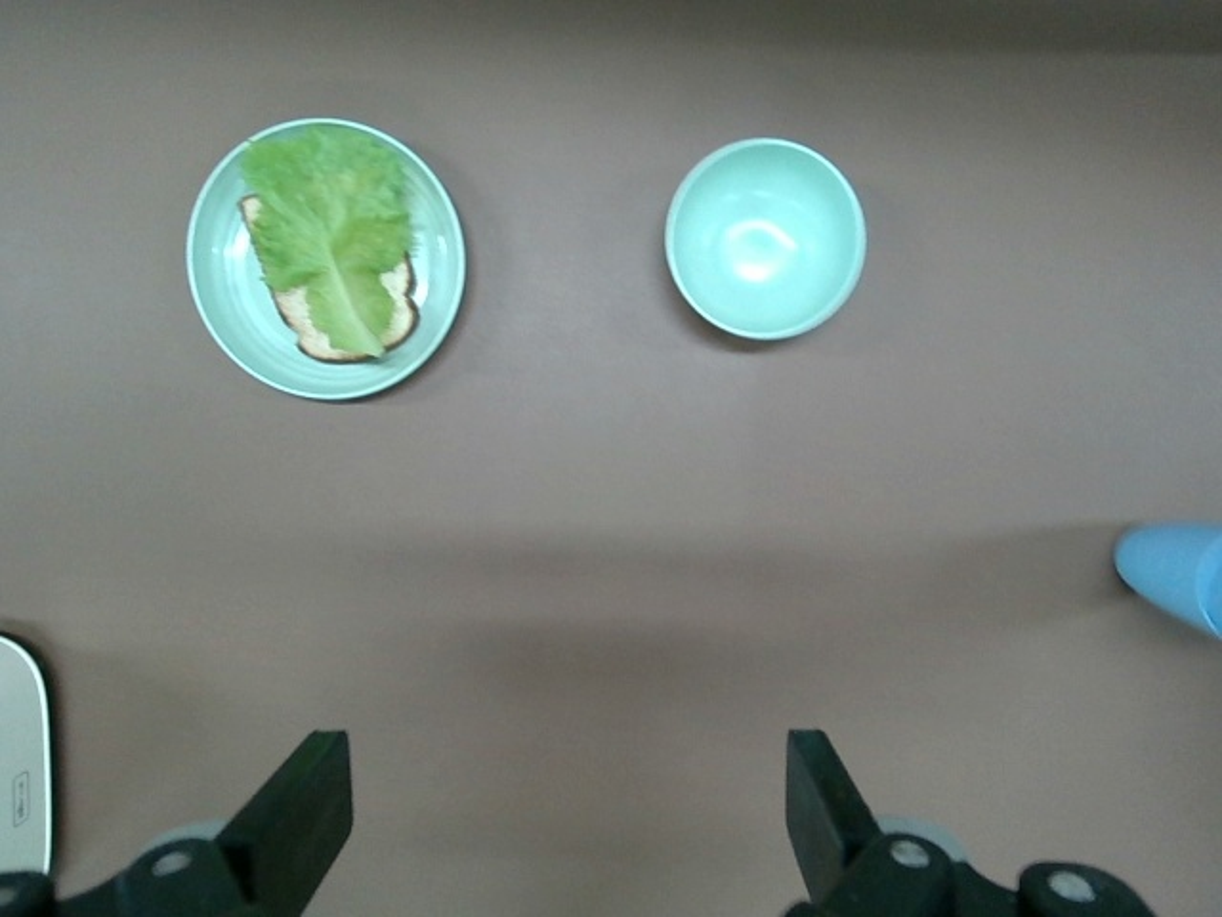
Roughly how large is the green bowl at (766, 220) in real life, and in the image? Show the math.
Actual size ≈ 13.9 cm
Edge pixels: (675, 193), (856, 284)
Size in pixels = √((856 - 675)² + (284 - 193)²) = 203 px
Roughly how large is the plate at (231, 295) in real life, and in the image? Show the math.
Actual size ≈ 20.3 cm
Edge pixels: (225, 158), (426, 359)
Size in pixels = √((426 - 225)² + (359 - 158)²) = 284 px
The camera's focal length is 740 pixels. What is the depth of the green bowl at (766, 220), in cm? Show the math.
Distance = focal length × actual size / size in pixels = 740 × 13.9 / 203 = 50.7 cm
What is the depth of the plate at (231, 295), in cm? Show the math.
Distance = focal length × actual size / size in pixels = 740 × 20.3 / 284 = 52.9 cm
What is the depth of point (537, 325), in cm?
56.0
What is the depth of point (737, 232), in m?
0.544
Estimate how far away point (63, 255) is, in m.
0.553
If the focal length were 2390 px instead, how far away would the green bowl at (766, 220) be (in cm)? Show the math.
Distance = focal length × actual size / size in pixels = 2390 × 13.9 / 203 = 163.7 cm
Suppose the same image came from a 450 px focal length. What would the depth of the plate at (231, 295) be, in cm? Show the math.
Distance = focal length × actual size / size in pixels = 450 × 20.3 / 284 = 32.2 cm
